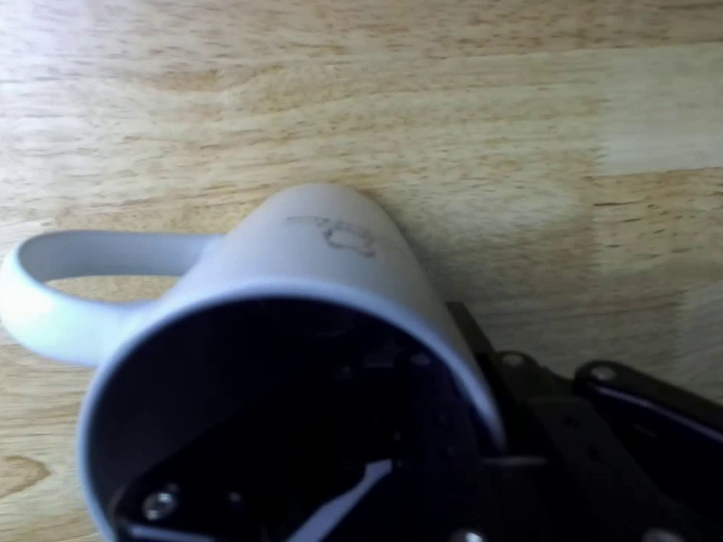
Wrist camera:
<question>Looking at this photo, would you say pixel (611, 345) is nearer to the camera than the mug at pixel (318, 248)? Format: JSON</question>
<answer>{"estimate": false}</answer>
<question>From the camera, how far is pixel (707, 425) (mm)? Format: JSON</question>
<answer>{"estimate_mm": 106}</answer>
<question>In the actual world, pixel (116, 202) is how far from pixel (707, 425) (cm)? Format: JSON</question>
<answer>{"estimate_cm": 20.3}</answer>
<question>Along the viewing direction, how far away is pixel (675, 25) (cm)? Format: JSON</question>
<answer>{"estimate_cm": 22.9}</answer>
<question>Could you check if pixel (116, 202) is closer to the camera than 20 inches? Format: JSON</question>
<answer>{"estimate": true}</answer>
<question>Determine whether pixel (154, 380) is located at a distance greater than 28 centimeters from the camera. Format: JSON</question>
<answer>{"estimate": false}</answer>
